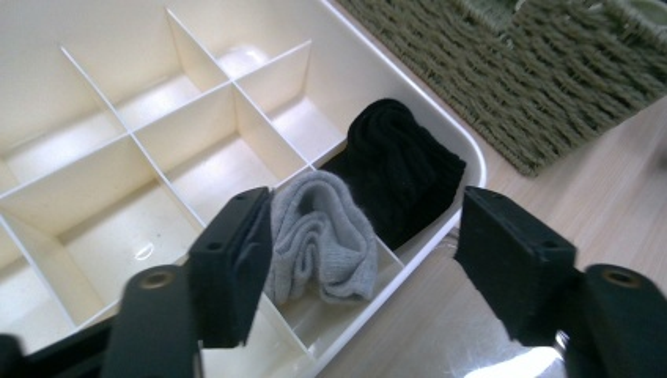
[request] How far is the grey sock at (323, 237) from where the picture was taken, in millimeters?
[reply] About 136 mm from the camera.
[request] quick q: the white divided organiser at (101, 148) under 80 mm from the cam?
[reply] No
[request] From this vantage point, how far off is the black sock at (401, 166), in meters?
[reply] Approximately 0.154 m.
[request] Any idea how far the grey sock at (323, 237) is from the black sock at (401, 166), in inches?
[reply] Close to 1.9 in.
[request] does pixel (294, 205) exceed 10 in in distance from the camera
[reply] No
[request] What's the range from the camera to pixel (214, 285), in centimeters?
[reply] The camera is 6.8 cm from pixel (214, 285).
